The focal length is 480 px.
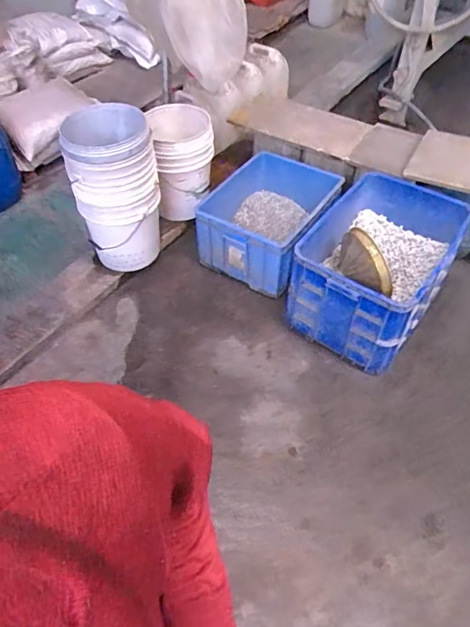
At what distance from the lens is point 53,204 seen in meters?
2.60

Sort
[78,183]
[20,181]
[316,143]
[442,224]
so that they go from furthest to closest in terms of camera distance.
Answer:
[20,181] → [316,143] → [442,224] → [78,183]

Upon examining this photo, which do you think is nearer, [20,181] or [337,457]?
[337,457]

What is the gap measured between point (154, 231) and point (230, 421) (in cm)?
76.0

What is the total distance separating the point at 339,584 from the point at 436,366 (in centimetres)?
80.4

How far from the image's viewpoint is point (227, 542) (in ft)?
4.50

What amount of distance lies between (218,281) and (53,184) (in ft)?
3.87

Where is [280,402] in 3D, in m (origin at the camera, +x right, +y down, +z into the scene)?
(0.148, 0.295, 1.636)

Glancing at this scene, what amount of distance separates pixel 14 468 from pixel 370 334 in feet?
5.01

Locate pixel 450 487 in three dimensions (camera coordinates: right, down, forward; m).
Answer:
(0.626, 0.502, 1.480)

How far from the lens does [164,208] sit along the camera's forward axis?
80.47 inches

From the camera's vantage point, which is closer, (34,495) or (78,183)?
(34,495)

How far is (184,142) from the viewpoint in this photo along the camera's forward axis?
6.059ft

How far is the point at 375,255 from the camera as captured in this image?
1681 mm

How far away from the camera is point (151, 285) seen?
1.96m

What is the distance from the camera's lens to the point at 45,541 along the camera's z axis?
0.16 m

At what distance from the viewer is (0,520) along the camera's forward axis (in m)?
0.16

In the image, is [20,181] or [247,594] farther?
[20,181]

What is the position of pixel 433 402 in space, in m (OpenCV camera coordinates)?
(0.654, 0.291, 1.654)

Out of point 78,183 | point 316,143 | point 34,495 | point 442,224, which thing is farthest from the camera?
point 316,143

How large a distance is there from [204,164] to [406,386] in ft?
3.71

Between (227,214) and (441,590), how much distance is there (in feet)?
4.95

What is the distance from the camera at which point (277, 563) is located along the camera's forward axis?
1341 millimetres
